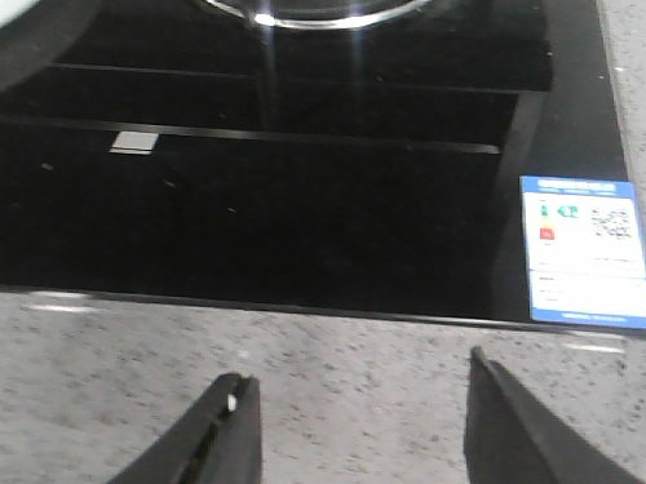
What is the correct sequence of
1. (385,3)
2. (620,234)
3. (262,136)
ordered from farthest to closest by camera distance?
(385,3) > (262,136) > (620,234)

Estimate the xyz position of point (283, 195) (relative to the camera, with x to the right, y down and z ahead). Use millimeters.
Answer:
(-17, -20, 273)

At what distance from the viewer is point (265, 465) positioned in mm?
221

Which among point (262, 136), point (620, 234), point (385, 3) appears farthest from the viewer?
point (385, 3)

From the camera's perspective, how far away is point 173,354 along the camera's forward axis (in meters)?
0.24

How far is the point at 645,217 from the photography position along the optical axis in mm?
266

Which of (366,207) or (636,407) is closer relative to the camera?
(636,407)

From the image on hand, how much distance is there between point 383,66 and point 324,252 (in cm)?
10.8

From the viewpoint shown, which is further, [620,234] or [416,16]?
[416,16]

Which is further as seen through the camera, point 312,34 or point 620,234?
point 312,34

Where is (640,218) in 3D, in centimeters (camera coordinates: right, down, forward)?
(12.9, -0.9, 25.6)

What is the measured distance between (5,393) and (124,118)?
0.13 m

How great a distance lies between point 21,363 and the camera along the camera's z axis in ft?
0.80

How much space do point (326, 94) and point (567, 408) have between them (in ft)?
0.57

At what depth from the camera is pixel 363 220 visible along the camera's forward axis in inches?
10.40

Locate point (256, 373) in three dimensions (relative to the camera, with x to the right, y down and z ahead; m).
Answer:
(-0.025, 0.049, 0.238)

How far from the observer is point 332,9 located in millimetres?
320

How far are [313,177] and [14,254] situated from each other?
12.5 centimetres

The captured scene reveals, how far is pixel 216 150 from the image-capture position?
0.29 metres

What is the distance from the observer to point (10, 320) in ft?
0.83

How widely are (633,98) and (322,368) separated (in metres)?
0.20

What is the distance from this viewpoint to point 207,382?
237 millimetres

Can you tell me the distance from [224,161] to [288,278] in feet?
0.22
